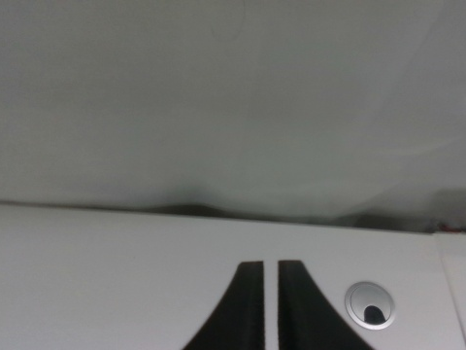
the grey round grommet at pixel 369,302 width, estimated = 56 mm
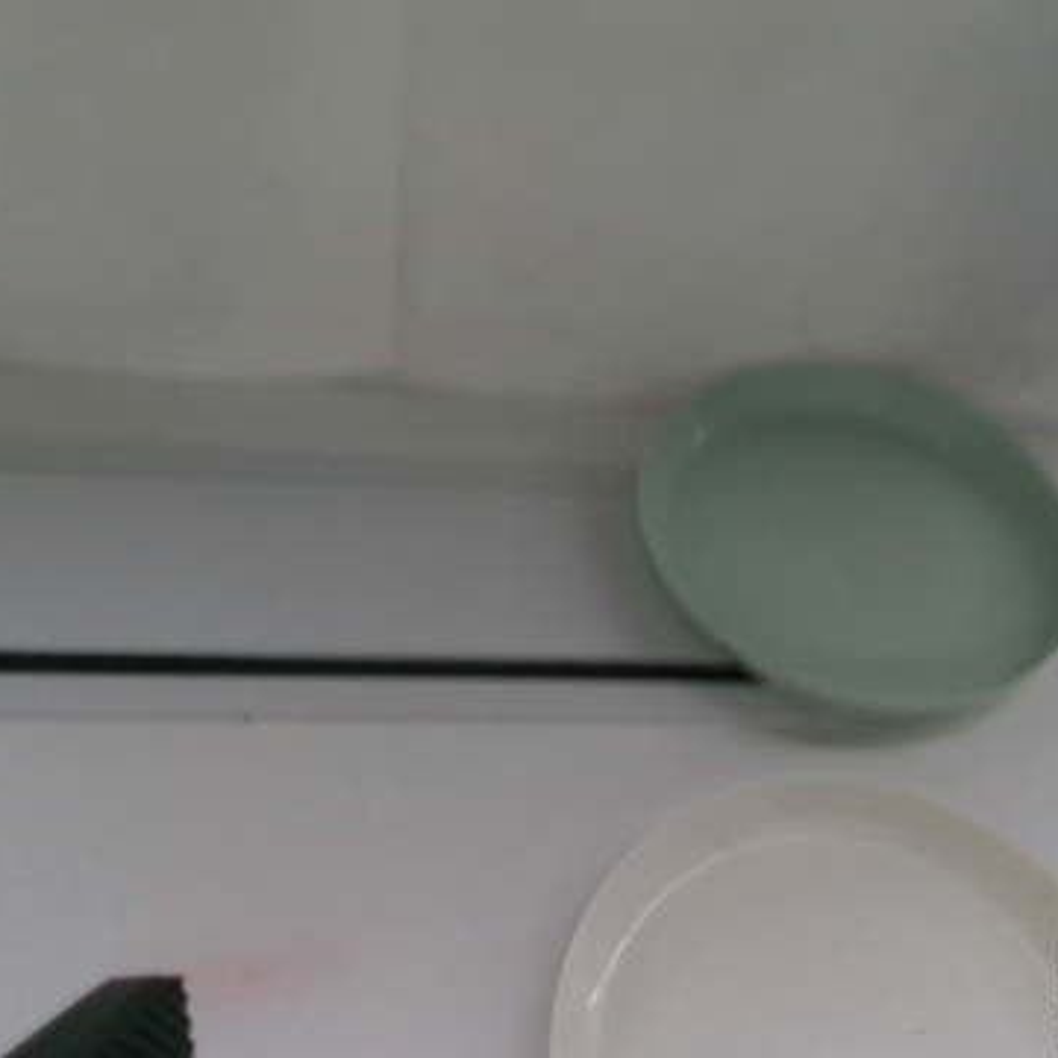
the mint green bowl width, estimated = 184 mm
